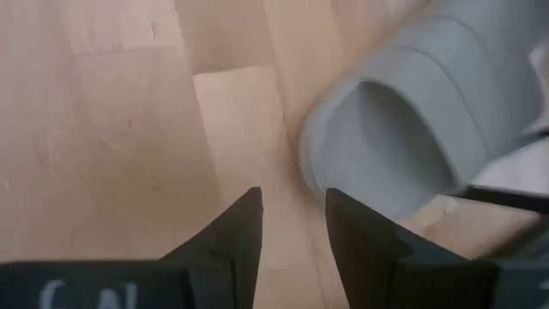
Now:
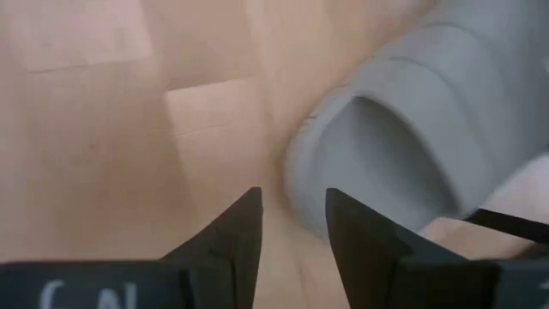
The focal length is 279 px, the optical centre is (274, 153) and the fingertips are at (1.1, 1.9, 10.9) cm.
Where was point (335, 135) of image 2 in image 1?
[345, 116]
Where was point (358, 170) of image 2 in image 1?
[365, 150]
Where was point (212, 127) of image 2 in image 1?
[234, 110]
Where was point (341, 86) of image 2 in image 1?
[348, 74]
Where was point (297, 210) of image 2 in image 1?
[310, 190]
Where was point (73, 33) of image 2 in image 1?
[114, 20]
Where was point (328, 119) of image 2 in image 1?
[338, 102]
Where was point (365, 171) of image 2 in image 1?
[372, 150]
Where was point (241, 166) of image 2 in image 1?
[260, 148]
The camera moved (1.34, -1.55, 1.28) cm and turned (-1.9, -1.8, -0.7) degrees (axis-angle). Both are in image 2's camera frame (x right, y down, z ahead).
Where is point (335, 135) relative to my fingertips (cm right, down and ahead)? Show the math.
In image 1: (345, 116)
Lens distortion: small
With the camera's turn undone = (345, 116) rotated by (1.9, 1.8, 0.7) degrees = (355, 107)
Disparity in y = 107 − 135 = -28 px
Pixels from centre = 107 − 153 = -46 px
Depth = (focal length × move down − pixels from centre × move ahead) ÷ disparity = (279 × (-1.55) − (-46) × 1.28) ÷ (-28) = (-432.45 − (-58.88)) ÷ (-28) = -373.57 ÷ (-28) = 13.3 cm
Right of the camera = (x − centre x) × depth ÷ focal length = (335 − 274) × 13.3 ÷ 279 = 2.9 cm
Down from the camera = (y − centre y) × depth ÷ focal length = (135 − 153) × 13.3 ÷ 279 = -0.9 cm
Offset = (right, down, depth) − fingertips = (2.9, -0.9, 13.3) − (1.1, 1.9, 10.9) = (1.8, -2.8, 2.4) cm
Is that point where the fingertips would close? no
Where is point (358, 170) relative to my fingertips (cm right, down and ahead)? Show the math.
In image 1: (365, 150)
Lens distortion: small
With the camera's turn undone = (365, 150) rotated by (1.9, 1.8, 0.7) degrees = (375, 142)
Disparity in y = 142 − 170 = -28 px
Pixels from centre = 142 − 153 = -11 px
Depth = (focal length × move down − pixels from centre × move ahead) ÷ disparity = (279 × (-1.55) − (-11) × 1.28) ÷ (-28) = (-432.45 − (-14.08)) ÷ (-28) = -418.37 ÷ (-28) = 14.9 cm
Right of the camera = (x − centre x) × depth ÷ focal length = (358 − 274) × 14.9 ÷ 279 = 4.5 cm
Down from the camera = (y − centre y) × depth ÷ focal length = (170 − 153) × 14.9 ÷ 279 = 0.9 cm
Offset = (right, down, depth) − fingertips = (4.5, 0.9, 14.9) − (1.1, 1.9, 10.9) = (3.4, -1.0, 4.0) cm
Is that point where the fingertips would close? no
